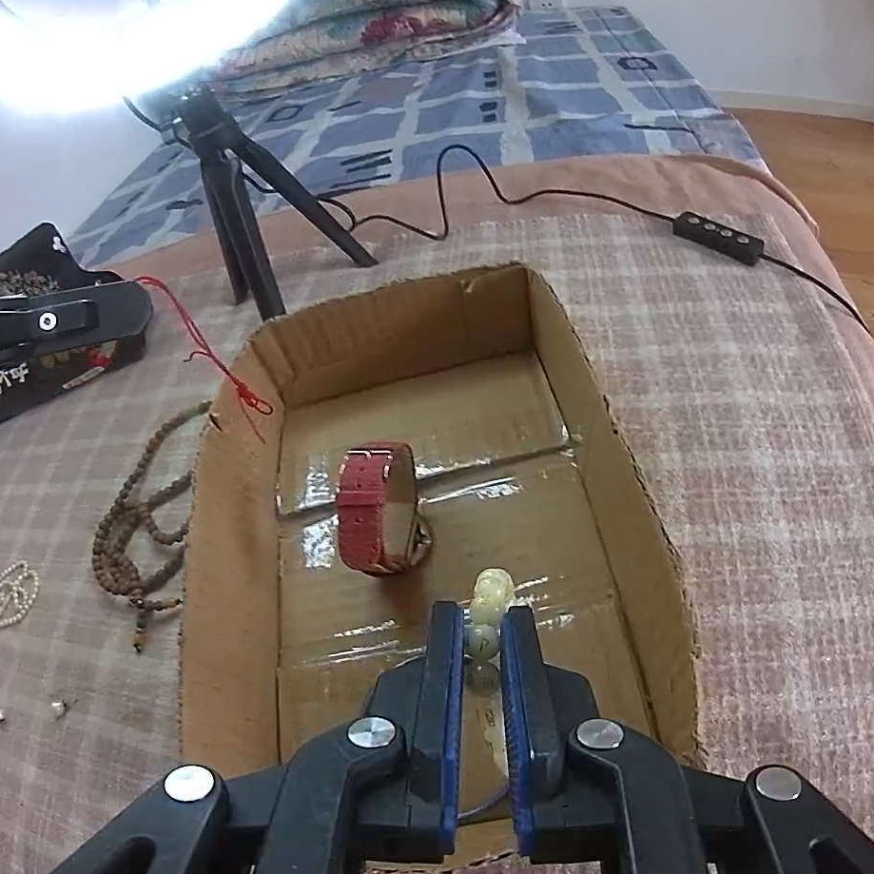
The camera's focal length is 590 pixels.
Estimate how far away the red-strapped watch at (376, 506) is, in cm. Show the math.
Physical size ≈ 5.4 cm
Edges: (362, 447), (392, 575)
Size in pixels = √((392 - 362)² + (575 - 447)²) = 131 px
Distance = focal length · physical size / size in pixels = 590 · 5.4 / 131 = 24.3 cm
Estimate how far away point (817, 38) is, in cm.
105.9
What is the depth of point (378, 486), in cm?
22.5
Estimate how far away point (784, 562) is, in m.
0.232
